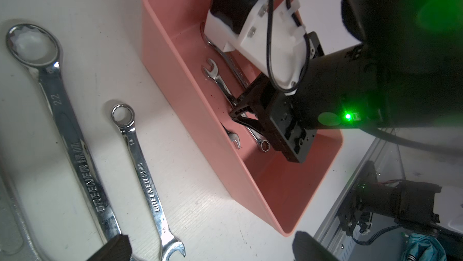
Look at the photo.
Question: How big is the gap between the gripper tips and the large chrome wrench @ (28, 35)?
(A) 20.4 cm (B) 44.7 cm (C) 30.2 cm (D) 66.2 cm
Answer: A

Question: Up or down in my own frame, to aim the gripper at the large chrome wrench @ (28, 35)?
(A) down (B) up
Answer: B

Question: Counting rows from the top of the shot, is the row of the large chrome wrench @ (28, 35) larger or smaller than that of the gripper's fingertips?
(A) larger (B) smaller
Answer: B

